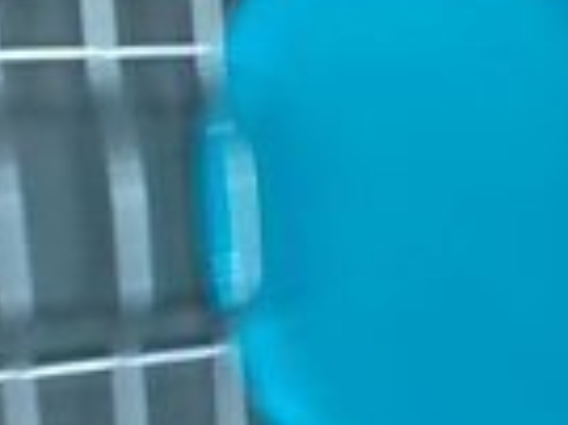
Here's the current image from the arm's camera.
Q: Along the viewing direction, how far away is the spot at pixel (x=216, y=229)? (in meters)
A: Approx. 0.384 meters
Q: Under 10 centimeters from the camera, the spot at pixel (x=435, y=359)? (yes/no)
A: No
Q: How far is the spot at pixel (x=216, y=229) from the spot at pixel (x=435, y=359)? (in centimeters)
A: Approx. 8.3 centimeters
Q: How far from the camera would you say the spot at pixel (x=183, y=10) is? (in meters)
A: Approx. 0.384 meters
